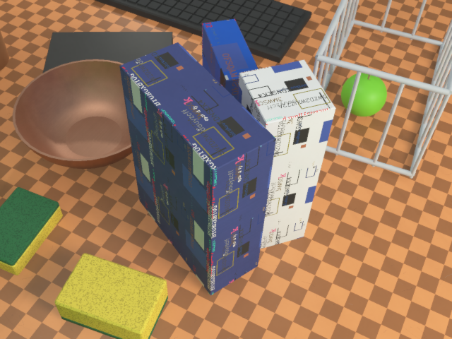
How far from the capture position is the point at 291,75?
514 millimetres

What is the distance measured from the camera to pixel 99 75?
2.483ft

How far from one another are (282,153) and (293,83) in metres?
0.064

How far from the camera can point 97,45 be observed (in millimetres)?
817

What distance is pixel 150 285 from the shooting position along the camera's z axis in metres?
0.563

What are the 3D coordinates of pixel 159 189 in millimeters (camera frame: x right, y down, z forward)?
(-69, 21, 583)

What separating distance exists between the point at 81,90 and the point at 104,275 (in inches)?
11.62

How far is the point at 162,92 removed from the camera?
492 mm

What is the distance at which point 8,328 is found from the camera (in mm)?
568

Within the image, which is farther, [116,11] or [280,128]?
[116,11]

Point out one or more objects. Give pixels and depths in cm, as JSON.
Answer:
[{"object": "bowl", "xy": [75, 115], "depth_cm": 75.4}, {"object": "sponge", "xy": [112, 299], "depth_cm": 55.2}]

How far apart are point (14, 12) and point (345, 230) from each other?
62.8cm

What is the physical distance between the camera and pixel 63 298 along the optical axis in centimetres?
55.1

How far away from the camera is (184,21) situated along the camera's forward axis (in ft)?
2.885

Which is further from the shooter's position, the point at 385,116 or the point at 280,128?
the point at 385,116

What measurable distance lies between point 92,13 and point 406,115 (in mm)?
513

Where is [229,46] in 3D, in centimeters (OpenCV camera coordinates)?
(0.4, -12.9, 59.2)

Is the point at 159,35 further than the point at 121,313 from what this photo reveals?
Yes
